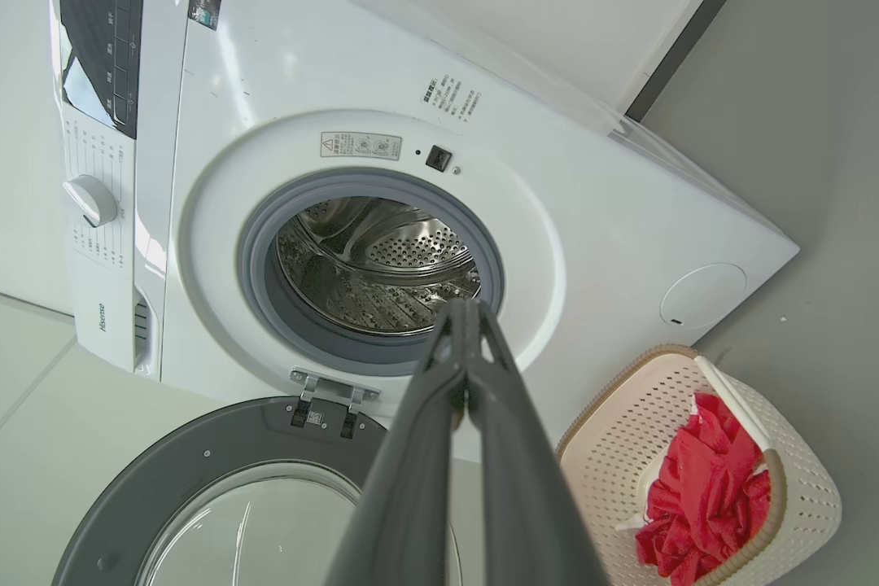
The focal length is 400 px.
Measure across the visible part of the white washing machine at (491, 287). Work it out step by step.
Physical size ≈ 92.9 cm
Opposite edges: (72, 291), (758, 286)
Size in the image = √((758 - 72)² + (291 - 286)²) = 686 px
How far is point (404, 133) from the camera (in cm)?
41.0
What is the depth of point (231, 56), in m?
0.358
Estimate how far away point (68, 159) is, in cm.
43.0
